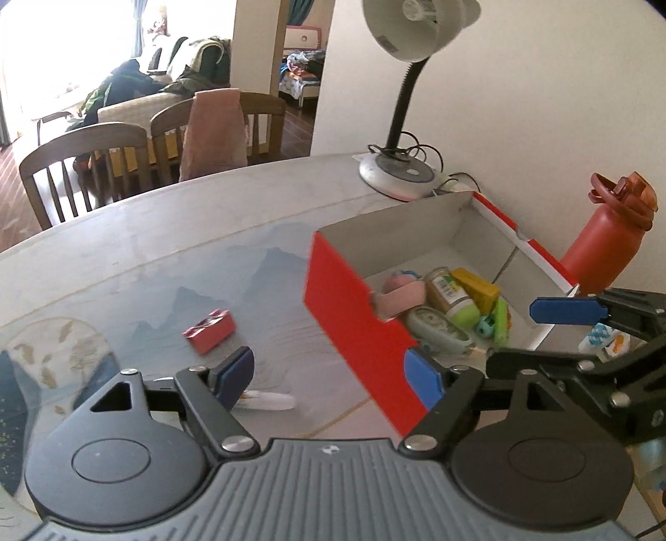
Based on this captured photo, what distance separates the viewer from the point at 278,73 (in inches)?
68.23

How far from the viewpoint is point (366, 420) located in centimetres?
27.8

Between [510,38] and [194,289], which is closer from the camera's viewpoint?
[194,289]

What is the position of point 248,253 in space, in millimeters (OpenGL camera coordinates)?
(-109, 33, -404)

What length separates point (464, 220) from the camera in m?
0.439

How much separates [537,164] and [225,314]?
656 mm

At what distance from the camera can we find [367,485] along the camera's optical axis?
0.154 feet

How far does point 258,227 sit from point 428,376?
1.242 feet

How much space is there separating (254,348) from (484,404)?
26.4cm

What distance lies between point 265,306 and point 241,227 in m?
0.146

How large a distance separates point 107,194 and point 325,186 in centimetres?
167.6

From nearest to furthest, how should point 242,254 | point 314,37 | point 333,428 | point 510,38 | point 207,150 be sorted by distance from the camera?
point 333,428
point 242,254
point 510,38
point 207,150
point 314,37

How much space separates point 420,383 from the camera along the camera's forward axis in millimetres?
119

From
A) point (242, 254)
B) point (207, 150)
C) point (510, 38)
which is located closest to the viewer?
point (242, 254)

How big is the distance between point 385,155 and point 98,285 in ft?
1.848

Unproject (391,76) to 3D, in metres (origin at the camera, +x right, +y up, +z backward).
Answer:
(0.172, 0.570, -0.742)

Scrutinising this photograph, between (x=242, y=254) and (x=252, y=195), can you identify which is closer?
(x=242, y=254)

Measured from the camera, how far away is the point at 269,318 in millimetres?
340

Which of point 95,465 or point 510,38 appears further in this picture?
point 510,38

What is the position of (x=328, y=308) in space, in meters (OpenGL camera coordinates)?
(-0.002, -0.031, -0.313)

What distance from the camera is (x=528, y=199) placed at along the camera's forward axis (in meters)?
0.577

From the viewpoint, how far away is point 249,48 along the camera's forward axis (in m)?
1.479

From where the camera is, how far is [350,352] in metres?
0.302
